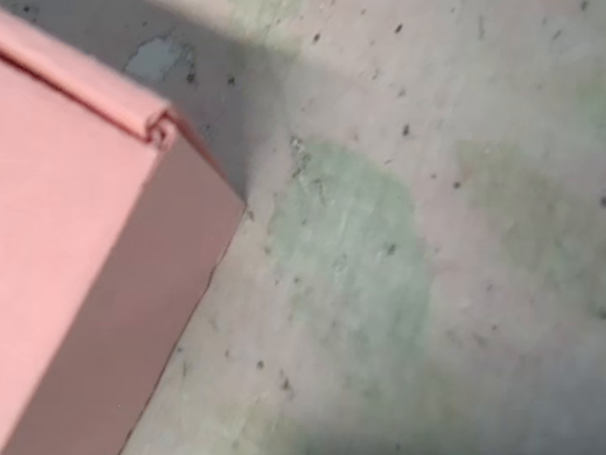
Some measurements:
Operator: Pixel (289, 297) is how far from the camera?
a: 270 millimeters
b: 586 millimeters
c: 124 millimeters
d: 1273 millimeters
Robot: c
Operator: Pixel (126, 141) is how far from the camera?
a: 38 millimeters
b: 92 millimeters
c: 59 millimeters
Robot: b
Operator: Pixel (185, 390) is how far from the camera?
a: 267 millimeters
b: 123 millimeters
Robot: b
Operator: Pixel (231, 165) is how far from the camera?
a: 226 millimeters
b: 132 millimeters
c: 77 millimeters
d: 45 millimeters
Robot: b
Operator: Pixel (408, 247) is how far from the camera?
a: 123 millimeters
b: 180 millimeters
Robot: a
